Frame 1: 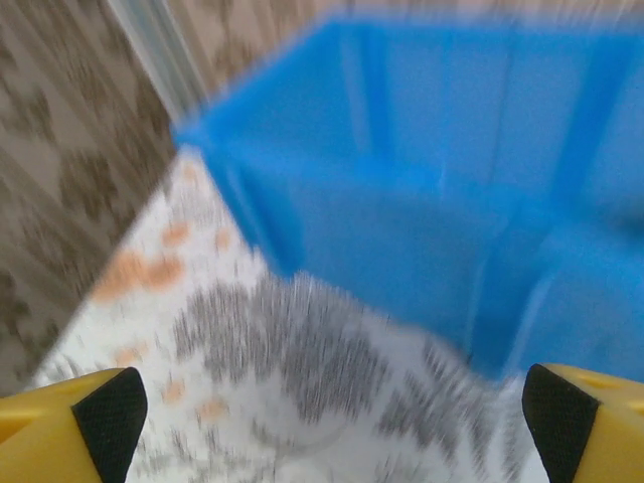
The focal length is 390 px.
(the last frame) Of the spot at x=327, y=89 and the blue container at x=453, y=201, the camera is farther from the spot at x=327, y=89.
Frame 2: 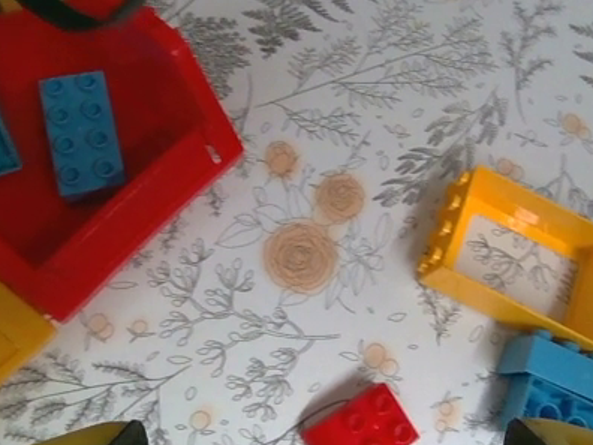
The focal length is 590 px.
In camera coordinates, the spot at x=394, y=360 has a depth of 30.4 cm.
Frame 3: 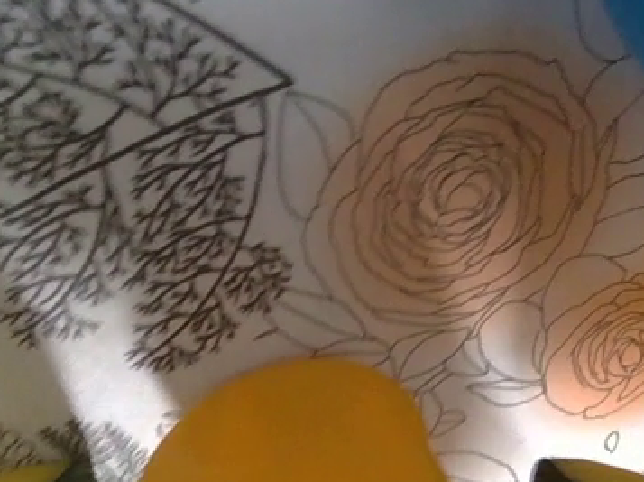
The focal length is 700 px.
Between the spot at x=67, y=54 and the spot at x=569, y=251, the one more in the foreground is the spot at x=67, y=54.
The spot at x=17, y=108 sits 7.0 cm from the camera.
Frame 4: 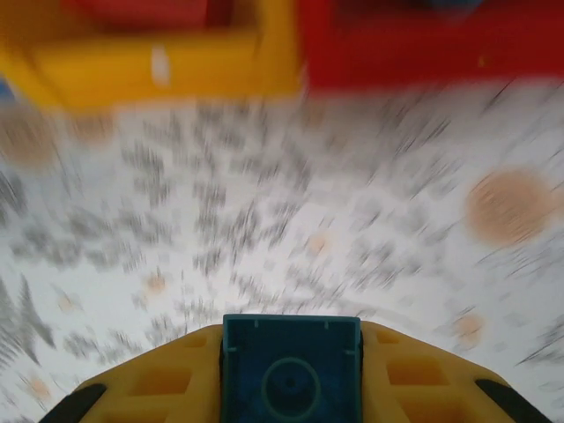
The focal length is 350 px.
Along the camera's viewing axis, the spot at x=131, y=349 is 21.3 cm out.
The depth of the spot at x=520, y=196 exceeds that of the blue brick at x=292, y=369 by 9.7 cm.
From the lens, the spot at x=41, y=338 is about 22.0 cm away.
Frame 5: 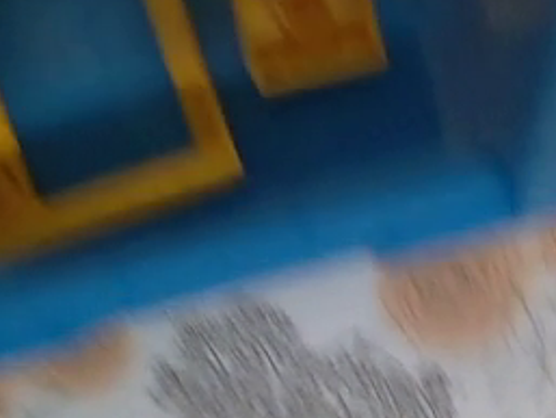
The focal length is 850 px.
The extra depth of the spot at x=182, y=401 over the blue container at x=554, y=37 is 10.5 cm.
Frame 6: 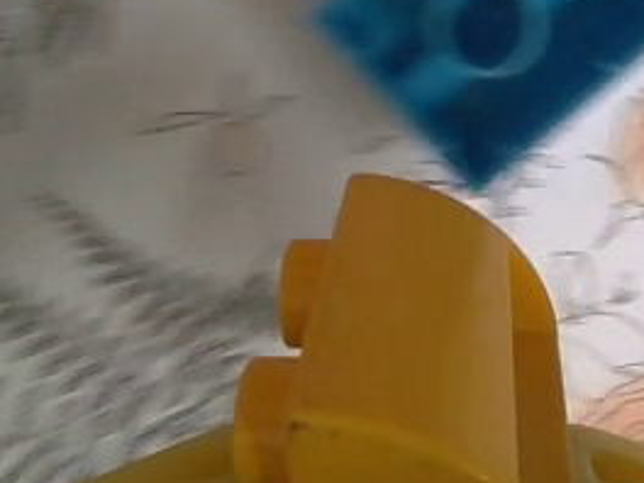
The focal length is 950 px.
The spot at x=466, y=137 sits 12.7 cm from the camera.
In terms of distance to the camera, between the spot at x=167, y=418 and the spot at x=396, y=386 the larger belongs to the spot at x=167, y=418.
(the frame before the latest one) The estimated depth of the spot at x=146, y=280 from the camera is 17.8 cm.
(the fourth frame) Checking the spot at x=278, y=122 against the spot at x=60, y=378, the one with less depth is the spot at x=278, y=122.
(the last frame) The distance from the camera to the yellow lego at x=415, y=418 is 6.1 cm.
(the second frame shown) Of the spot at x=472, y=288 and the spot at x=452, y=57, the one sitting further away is the spot at x=452, y=57.
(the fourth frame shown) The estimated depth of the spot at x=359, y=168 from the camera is 17.4 cm.
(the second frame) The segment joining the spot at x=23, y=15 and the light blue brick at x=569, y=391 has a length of 35.3 cm.
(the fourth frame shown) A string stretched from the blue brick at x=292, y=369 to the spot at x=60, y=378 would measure 22.9 cm.
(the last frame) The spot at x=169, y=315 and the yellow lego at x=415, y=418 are 9.9 cm apart.
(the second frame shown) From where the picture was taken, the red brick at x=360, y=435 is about 27.3 cm away.
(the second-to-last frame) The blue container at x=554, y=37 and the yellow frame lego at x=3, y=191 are 14.4 cm apart.
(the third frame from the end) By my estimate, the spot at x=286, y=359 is 7.0 cm from the camera.
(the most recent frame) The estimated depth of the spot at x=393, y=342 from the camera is 6.7 cm.
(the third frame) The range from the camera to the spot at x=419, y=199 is 8.9 cm.
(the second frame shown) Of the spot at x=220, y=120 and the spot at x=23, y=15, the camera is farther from the spot at x=23, y=15.
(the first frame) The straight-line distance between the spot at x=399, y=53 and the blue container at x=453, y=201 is 16.1 cm.
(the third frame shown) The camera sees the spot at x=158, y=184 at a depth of 7.8 cm.
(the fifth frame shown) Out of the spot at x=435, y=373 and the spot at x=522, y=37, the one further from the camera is the spot at x=435, y=373.
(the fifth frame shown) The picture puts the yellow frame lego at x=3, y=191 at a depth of 21.9 cm.
